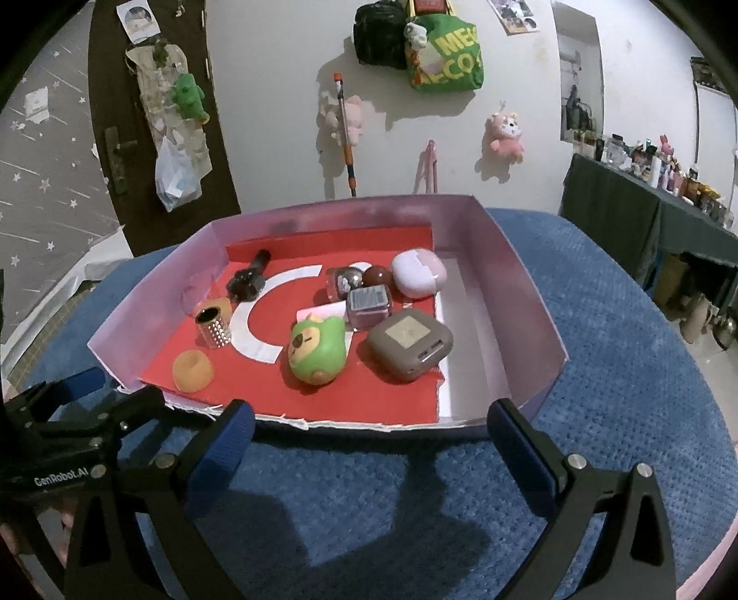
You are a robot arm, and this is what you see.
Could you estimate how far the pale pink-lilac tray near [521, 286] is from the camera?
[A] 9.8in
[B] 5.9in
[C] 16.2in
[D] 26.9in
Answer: B
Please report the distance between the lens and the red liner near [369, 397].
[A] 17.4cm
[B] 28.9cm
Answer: A
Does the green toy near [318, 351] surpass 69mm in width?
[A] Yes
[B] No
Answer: B
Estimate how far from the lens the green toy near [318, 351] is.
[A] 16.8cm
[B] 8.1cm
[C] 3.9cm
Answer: A
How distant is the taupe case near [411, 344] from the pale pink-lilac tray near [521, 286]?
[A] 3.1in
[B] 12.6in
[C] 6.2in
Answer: A
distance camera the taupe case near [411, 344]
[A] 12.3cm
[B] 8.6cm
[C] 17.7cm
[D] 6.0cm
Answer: C
